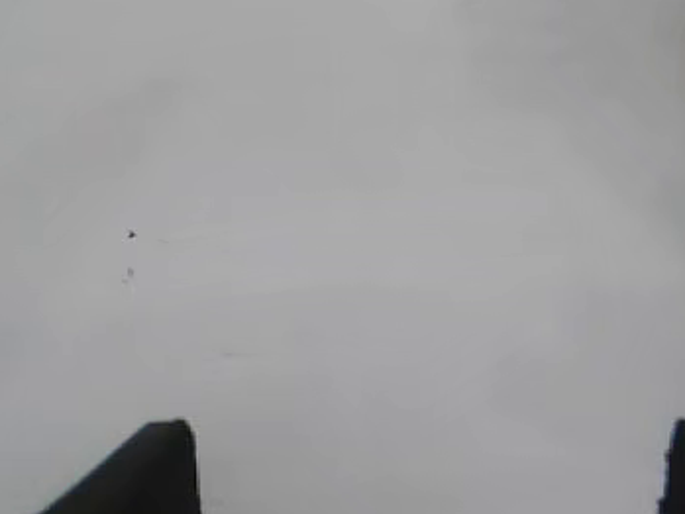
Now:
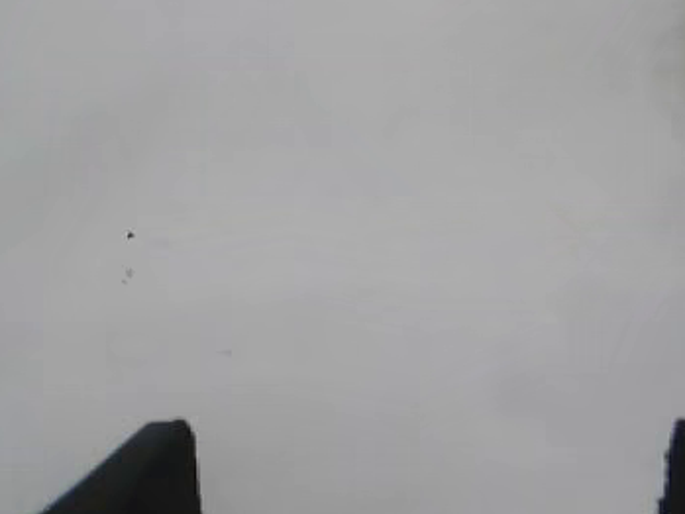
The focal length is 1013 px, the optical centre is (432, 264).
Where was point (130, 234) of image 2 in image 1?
[132, 234]
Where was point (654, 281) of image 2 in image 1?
[657, 282]
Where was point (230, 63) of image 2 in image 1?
[233, 61]
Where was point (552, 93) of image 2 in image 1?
[555, 92]
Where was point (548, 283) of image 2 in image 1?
[550, 283]
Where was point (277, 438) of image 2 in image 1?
[278, 438]
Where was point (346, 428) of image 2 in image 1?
[347, 429]
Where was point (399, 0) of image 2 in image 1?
out of view
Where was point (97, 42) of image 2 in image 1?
[99, 39]
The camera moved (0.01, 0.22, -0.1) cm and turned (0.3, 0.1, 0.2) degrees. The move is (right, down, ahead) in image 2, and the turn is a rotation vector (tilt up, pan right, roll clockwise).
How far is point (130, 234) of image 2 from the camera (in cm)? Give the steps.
Same point in image 1: (132, 234)
Lens distortion: small
With the camera's turn undone = (132, 234) rotated by (-0.3, -0.1, -0.2) degrees = (130, 240)
Shift in y = 240 - 234 = 6 px, too small to triangulate
Depth ~ 42.3 cm
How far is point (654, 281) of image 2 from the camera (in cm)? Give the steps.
Same point in image 1: (657, 282)
Lens distortion: small
With the camera's turn undone = (657, 282) rotated by (-0.3, -0.1, -0.2) degrees = (655, 287)
Shift in y = 287 - 281 = 6 px, too small to triangulate
Depth ~ 41.4 cm
